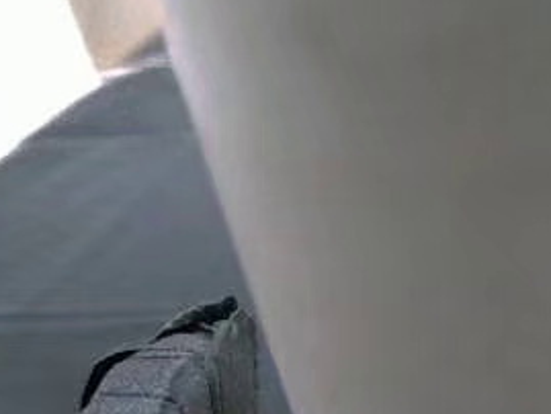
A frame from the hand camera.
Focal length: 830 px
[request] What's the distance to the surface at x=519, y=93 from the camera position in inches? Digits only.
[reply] 1.7
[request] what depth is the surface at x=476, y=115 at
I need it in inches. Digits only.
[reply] 1.8
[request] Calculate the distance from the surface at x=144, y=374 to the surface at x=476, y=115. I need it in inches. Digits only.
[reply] 2.0
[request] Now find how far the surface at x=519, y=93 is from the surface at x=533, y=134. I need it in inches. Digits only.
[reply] 0.1
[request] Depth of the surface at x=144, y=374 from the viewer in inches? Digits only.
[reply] 3.3
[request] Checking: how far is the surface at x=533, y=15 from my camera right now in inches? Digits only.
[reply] 1.6
